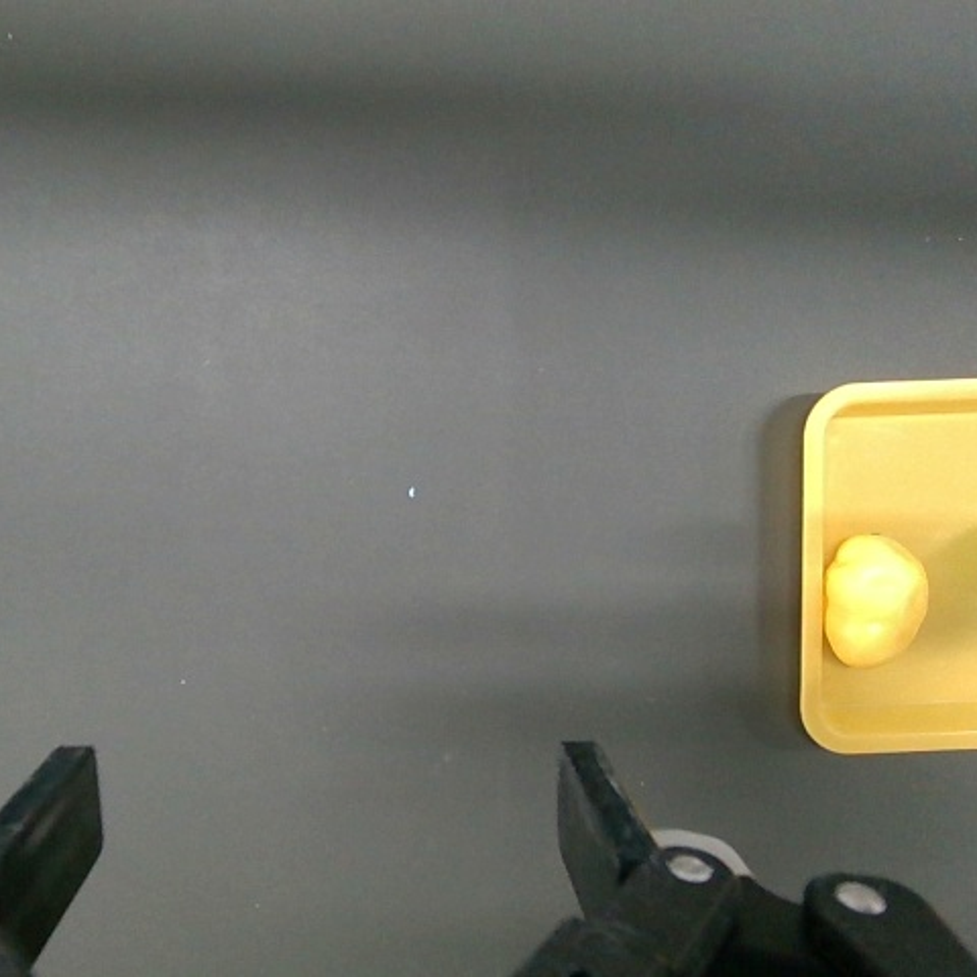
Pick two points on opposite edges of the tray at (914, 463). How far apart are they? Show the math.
Actual span ≈ 26.6 cm
Edges: (912, 381), (912, 750)
Span in pixels = 750 - 381 = 369 px
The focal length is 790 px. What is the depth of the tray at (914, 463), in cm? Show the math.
Distance = focal length × actual span / span in pixels = 790 × 26.6 / 369 = 56.9 cm
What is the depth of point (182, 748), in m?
0.588
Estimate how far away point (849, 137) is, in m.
0.548
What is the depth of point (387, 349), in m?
0.561
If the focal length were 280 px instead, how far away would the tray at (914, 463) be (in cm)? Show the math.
Distance = focal length × actual span / span in pixels = 280 × 26.6 / 369 = 20.2 cm
